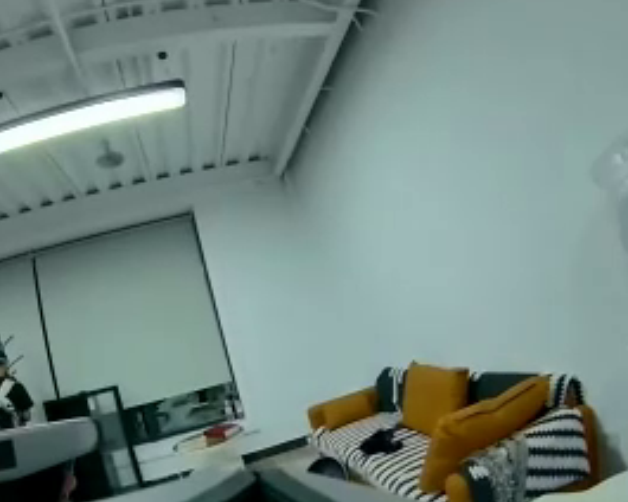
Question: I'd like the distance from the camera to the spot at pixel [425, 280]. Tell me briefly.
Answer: 2.09m or so.

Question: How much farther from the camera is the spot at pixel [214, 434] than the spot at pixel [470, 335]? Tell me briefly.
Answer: That's about 0.73m.

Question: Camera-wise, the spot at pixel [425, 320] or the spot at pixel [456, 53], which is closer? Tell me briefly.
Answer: The spot at pixel [456, 53], it seems.

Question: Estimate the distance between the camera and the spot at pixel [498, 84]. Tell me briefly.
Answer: About 1.36m from the camera.

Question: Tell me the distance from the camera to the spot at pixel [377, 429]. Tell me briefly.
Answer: Its depth is about 1.97m.

